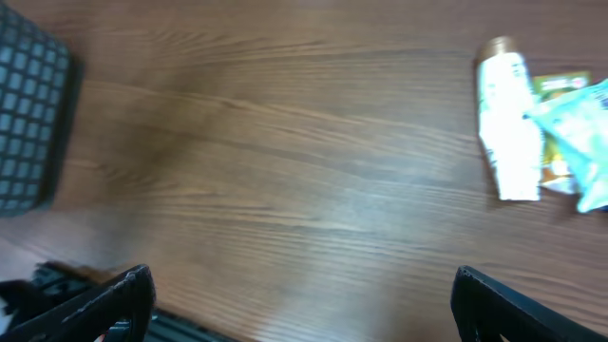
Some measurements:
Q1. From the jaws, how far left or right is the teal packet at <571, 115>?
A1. right: 11.7 in

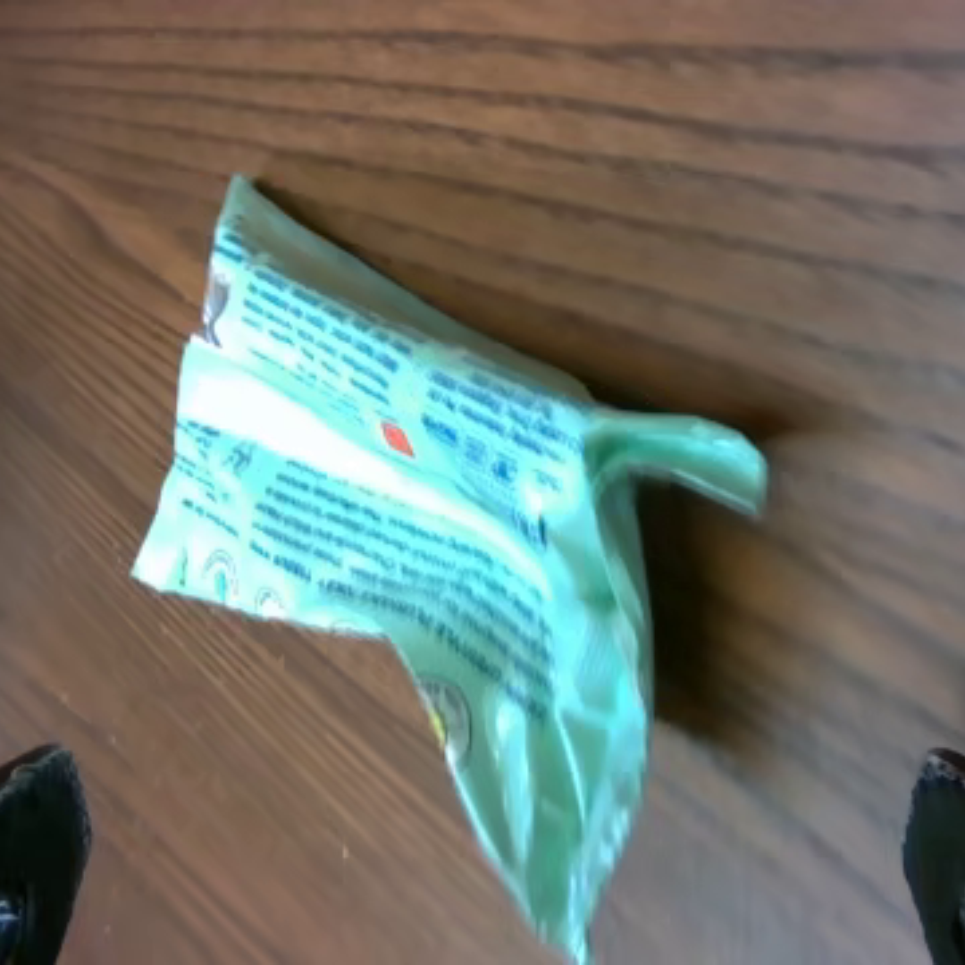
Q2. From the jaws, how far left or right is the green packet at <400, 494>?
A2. left: 0.6 in

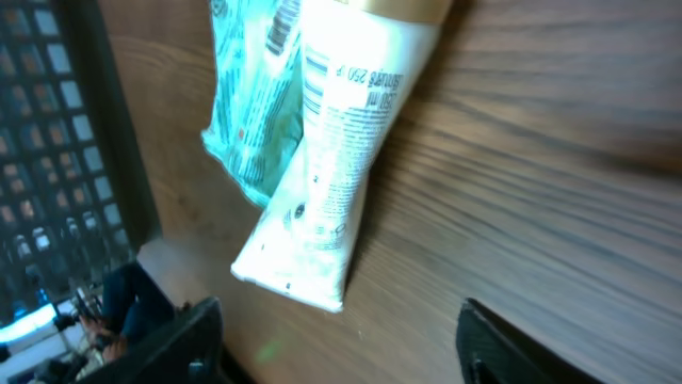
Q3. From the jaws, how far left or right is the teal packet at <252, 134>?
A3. left: 1.8 in

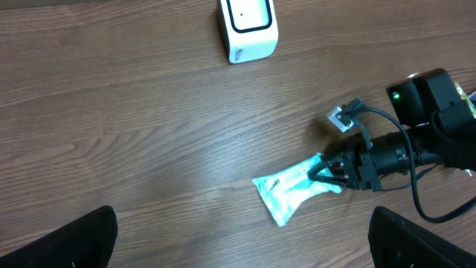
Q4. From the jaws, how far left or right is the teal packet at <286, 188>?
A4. right: 3.2 in

